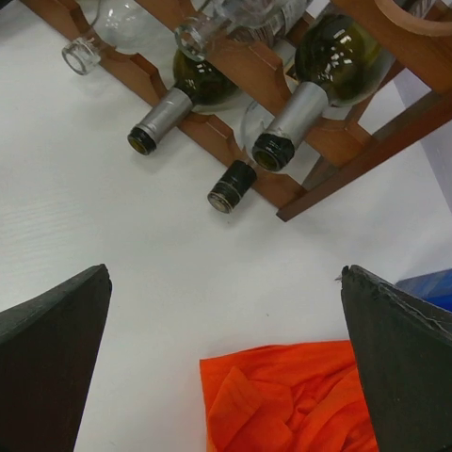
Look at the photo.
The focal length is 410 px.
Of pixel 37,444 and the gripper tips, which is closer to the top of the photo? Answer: the gripper tips
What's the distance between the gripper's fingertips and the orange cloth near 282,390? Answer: around 265 millimetres
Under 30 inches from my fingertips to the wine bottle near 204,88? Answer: yes
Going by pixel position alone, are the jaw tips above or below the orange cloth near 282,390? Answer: above
